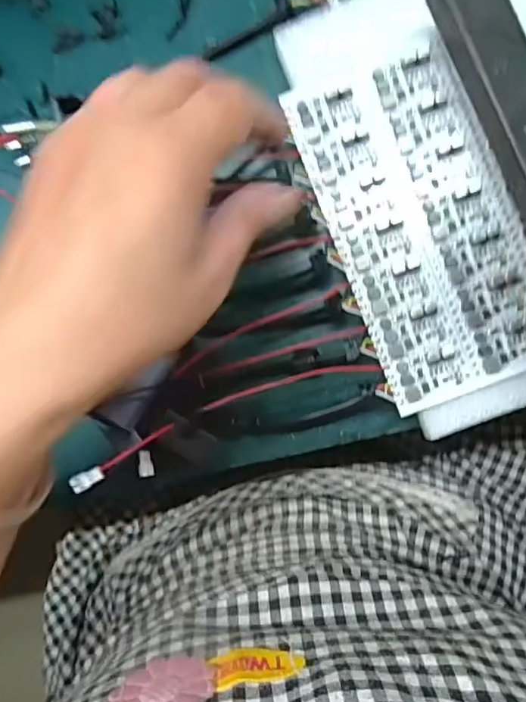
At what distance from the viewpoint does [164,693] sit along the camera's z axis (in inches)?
7.59

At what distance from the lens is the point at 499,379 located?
26.3 centimetres

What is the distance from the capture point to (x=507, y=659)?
207 mm

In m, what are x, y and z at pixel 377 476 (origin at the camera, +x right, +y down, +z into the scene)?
(0.078, 0.086, 0.360)

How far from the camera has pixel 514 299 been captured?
0.261 metres

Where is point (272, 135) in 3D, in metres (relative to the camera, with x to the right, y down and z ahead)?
(0.004, -0.084, 0.214)

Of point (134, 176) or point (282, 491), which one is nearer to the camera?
point (134, 176)

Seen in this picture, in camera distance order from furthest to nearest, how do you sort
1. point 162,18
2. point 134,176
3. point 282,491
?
point 282,491, point 162,18, point 134,176

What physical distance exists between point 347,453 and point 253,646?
0.605 ft

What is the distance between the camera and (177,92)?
182mm

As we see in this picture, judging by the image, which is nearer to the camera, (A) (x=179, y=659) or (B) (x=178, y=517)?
(A) (x=179, y=659)

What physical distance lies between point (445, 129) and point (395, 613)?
0.234 meters

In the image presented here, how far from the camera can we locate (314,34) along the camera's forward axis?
27.9cm

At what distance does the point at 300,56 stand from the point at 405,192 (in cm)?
8.9

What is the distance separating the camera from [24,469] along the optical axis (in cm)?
18.6

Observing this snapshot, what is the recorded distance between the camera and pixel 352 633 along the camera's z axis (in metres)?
0.219

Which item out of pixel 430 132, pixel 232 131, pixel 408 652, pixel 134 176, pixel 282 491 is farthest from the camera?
pixel 282 491

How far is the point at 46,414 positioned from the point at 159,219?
7.1 cm

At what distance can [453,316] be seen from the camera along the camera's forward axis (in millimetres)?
266

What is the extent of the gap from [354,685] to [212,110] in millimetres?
202

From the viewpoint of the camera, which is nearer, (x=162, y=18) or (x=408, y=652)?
(x=408, y=652)

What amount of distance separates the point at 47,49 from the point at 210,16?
0.095m

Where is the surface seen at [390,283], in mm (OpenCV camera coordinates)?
(65, -34, 271)
